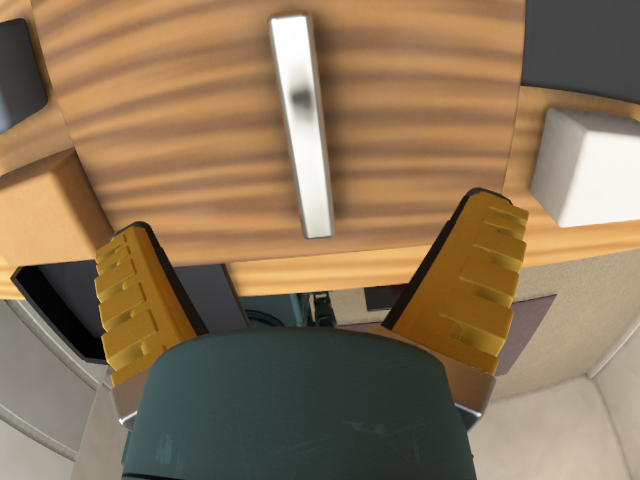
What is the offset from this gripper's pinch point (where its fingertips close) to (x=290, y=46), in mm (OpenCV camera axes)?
(-9, -91, 17)

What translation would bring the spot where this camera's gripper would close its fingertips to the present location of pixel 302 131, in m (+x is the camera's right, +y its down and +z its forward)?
(-0.004, -0.056, 0.046)

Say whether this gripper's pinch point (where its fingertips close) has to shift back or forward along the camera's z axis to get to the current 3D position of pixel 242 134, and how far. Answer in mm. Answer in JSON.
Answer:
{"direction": "forward", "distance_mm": 68}

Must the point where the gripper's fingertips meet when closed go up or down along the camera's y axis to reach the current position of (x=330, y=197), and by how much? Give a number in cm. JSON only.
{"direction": "up", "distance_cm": 2.4}

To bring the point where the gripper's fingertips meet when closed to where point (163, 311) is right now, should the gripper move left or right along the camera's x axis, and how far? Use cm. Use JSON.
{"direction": "left", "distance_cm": 3.3}

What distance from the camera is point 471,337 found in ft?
0.205

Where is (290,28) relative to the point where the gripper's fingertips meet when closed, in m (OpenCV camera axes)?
(-0.008, -0.098, 0.012)

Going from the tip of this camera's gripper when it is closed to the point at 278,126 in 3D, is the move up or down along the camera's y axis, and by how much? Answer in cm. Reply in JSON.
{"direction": "up", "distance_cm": 6.6}

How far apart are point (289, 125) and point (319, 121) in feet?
0.052

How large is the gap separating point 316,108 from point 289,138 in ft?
0.072

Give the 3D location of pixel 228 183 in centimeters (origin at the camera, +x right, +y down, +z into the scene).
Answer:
(-6.1, -3.7, 20.8)

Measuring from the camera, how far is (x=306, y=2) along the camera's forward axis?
138 millimetres

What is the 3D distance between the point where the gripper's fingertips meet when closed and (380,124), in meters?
0.103

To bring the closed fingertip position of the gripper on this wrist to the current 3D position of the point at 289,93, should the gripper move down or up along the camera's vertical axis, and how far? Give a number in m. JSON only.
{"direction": "up", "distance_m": 0.072}

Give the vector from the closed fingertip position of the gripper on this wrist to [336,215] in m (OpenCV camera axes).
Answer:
(0.017, -0.016, 0.108)

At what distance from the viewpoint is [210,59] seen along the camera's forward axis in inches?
6.13

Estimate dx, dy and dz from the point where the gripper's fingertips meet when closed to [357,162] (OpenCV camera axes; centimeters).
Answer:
(2.9, -4.7, 8.2)

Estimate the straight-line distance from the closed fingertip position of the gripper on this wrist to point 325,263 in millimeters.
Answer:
173

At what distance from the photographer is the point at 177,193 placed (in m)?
0.211

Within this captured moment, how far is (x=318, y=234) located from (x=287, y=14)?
0.431 feet
